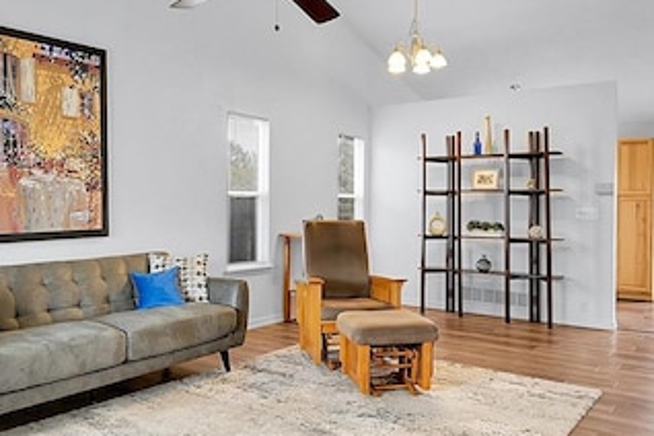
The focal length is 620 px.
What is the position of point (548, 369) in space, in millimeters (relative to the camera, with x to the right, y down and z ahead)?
(1614, 1107, 4610)

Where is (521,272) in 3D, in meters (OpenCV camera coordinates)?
(2.09, 0.59, 6.79)

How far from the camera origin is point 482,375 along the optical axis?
172 inches

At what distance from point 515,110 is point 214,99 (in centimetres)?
323

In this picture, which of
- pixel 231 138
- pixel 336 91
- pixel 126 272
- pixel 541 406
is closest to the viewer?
pixel 541 406

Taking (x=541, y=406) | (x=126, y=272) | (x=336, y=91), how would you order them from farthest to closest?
(x=336, y=91)
(x=126, y=272)
(x=541, y=406)

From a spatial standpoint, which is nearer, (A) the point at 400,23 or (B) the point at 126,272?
(B) the point at 126,272

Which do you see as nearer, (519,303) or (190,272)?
(190,272)

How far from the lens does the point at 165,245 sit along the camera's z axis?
5.11 m

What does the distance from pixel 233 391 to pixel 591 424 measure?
2.09 m

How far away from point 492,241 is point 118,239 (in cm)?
409

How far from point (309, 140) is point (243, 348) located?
8.37ft

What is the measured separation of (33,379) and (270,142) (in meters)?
3.59

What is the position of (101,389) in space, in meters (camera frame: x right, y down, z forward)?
(-1.46, 1.11, 4.00)

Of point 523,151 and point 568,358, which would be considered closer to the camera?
point 568,358

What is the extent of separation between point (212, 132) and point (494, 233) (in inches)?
125

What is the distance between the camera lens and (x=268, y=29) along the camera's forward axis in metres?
6.04

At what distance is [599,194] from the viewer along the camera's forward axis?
20.6 ft

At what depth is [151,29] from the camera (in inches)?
195

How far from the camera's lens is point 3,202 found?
3.95 m

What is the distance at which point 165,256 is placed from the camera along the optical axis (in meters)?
4.73

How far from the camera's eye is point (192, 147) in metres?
5.35

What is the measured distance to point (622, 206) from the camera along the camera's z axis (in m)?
8.70
